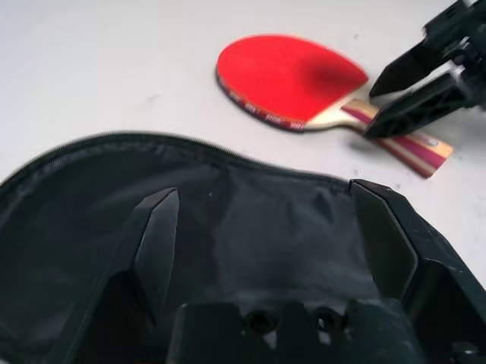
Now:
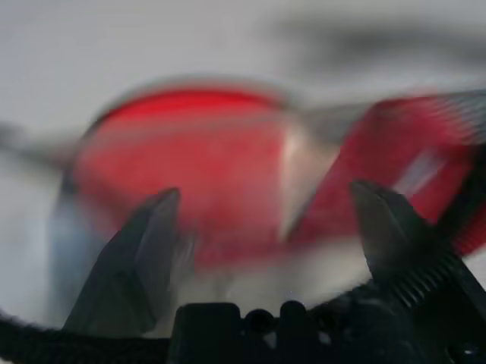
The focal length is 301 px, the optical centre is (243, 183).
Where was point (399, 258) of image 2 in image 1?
on the gripper
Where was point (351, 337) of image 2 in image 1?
on the gripper
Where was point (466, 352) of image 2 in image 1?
on the gripper
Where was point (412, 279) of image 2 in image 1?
on the gripper
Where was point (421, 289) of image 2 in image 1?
on the gripper
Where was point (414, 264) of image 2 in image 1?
on the gripper
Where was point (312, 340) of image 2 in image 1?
on the gripper
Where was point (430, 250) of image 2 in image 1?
on the gripper
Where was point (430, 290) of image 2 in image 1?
on the gripper
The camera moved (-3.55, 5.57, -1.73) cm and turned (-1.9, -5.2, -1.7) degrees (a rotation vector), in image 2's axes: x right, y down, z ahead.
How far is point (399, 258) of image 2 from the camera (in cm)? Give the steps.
Match in image 1: it moves with the camera, so can't triangulate
Depth ~ 8.3 cm
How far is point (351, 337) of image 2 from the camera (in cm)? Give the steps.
Match in image 1: it moves with the camera, so can't triangulate
Depth ~ 5.7 cm
